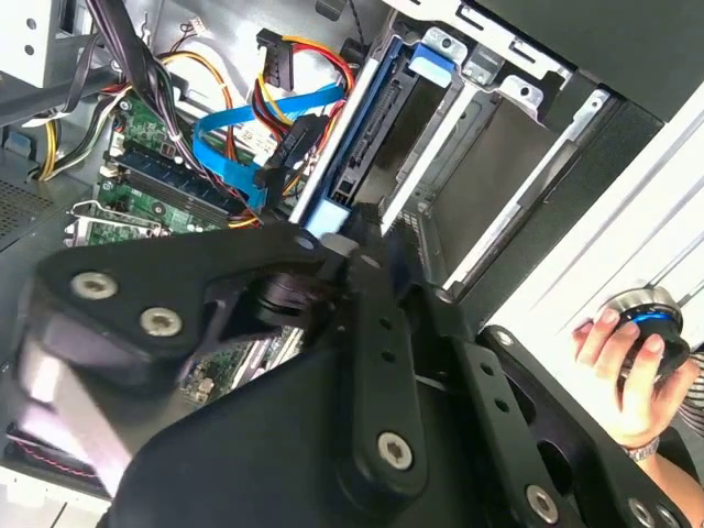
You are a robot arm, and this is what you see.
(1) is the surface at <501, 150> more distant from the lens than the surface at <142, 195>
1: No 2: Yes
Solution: 1
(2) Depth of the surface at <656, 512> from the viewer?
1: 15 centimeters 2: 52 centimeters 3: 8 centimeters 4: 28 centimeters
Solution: 3
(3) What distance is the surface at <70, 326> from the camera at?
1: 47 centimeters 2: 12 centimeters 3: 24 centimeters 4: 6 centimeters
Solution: 4
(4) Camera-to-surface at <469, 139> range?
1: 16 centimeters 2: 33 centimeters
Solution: 2
